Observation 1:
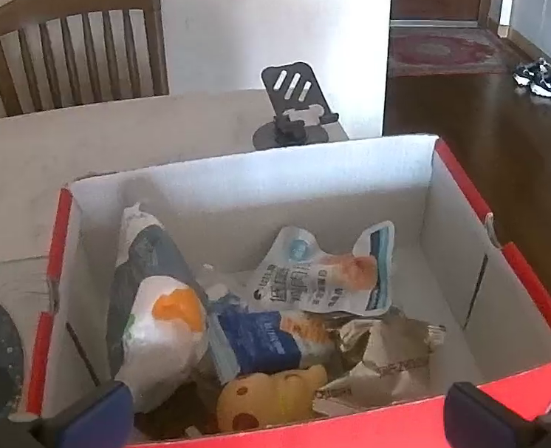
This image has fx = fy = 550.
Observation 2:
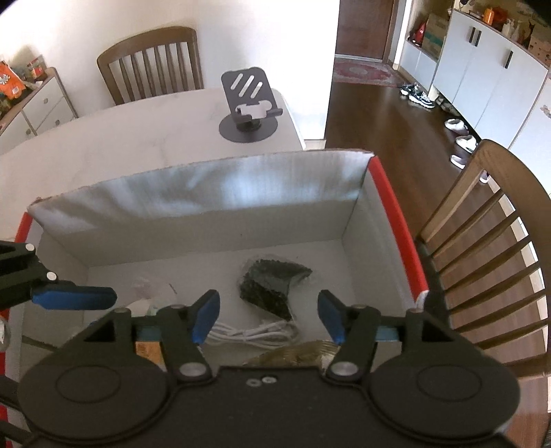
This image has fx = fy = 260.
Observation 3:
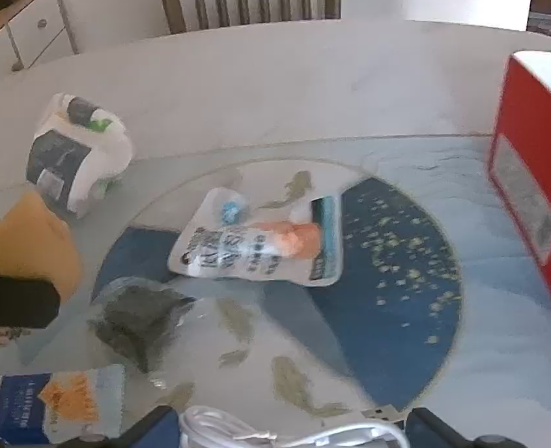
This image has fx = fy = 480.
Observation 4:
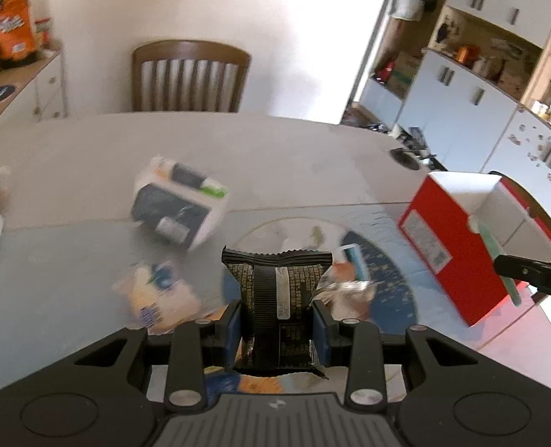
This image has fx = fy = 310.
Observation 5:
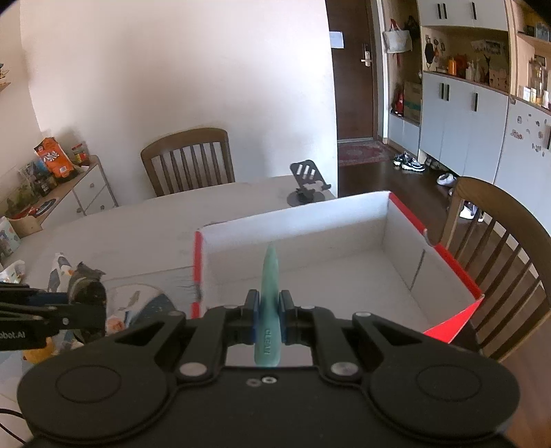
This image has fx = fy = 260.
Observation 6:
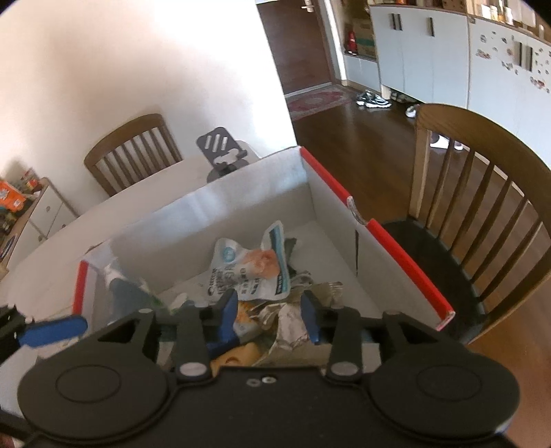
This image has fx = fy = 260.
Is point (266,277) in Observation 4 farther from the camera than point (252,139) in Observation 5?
No.
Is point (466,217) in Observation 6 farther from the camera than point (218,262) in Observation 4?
Yes.
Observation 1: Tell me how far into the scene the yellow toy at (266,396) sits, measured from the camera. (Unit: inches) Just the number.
11.0
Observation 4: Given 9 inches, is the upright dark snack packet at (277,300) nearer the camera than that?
Yes.
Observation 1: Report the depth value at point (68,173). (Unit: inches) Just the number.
22.6
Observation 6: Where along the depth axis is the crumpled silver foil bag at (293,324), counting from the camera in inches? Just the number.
7.5
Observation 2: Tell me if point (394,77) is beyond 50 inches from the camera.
Yes.
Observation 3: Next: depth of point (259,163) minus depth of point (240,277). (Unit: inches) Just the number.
3.8
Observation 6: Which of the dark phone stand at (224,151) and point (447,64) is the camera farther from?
point (447,64)
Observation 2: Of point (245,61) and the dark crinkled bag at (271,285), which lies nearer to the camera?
dark crinkled bag at (271,285)
